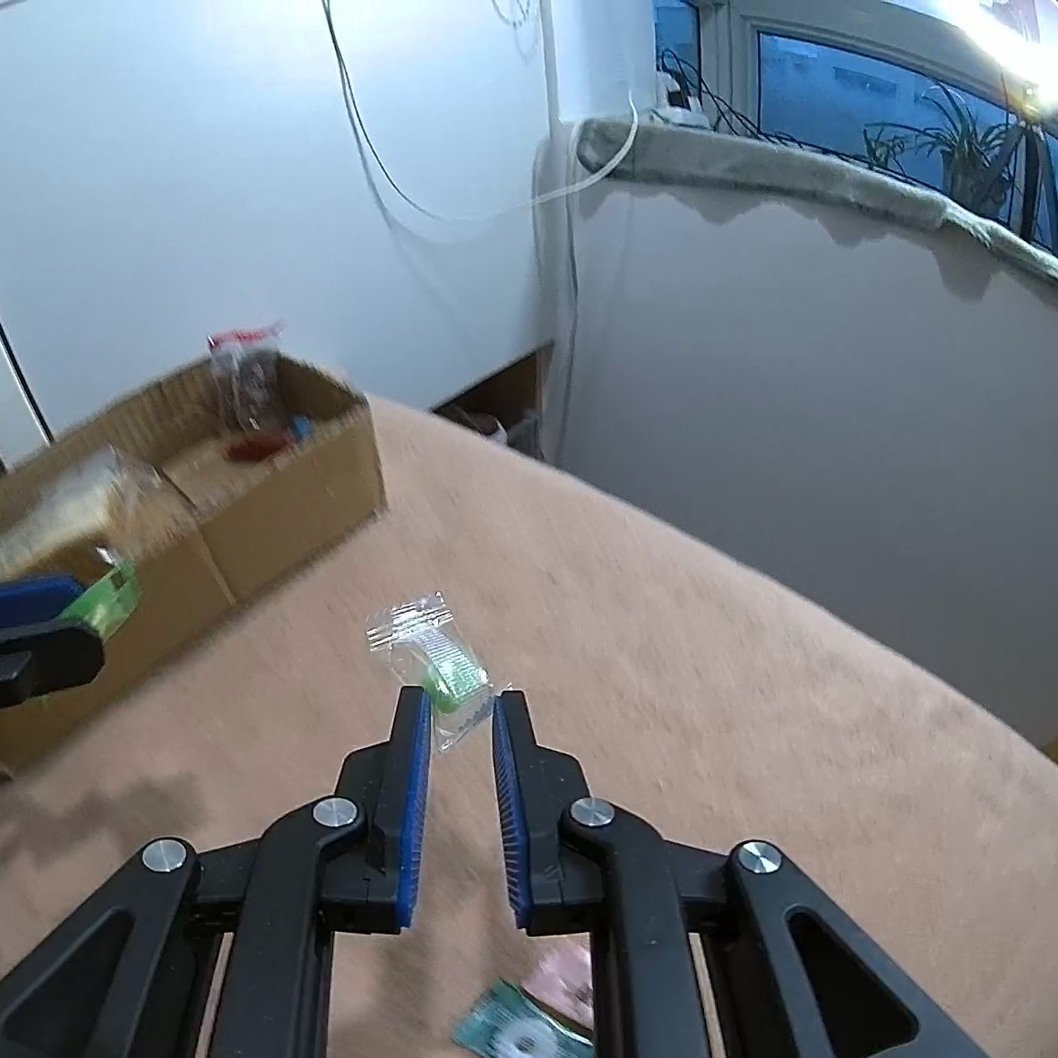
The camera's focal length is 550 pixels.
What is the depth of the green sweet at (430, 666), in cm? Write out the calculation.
True size ≈ 3.5 cm
Edge pixels: (396, 606), (469, 732)
Size in the image = √((469 − 396)² + (732 − 606)²) = 146 px
Depth = focal length × true size / size in the image = 550 × 3.5 / 146 = 13.2 cm
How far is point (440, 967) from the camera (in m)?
0.14
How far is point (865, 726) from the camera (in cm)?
17.6
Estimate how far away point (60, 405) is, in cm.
31.1
